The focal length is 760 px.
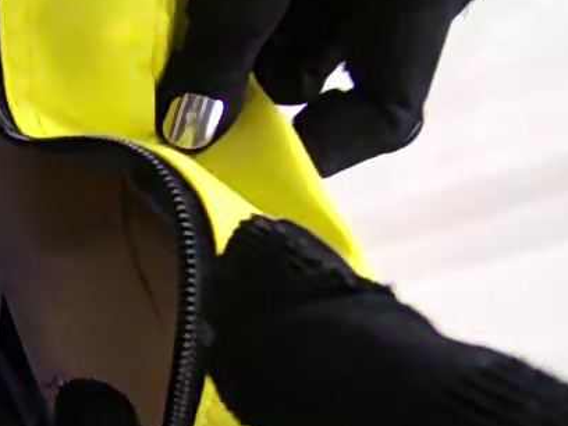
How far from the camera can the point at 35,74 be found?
0.566ft

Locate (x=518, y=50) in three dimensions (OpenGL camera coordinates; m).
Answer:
(0.206, 0.150, -0.812)

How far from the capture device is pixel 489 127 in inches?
30.49

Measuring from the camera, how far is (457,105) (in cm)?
80.2

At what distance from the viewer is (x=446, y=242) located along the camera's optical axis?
0.719m

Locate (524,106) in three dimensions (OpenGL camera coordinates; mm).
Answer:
(202, 94, -775)

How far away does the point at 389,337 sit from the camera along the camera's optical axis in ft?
0.238

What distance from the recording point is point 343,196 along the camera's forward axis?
78.7 centimetres

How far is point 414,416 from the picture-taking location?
6.6 centimetres

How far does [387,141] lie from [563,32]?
62.9 centimetres

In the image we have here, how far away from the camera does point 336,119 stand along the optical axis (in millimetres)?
231

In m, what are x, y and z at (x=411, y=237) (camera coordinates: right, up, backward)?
(0.105, -0.022, -0.735)

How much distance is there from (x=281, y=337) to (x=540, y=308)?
613mm

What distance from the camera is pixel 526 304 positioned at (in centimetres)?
66.2
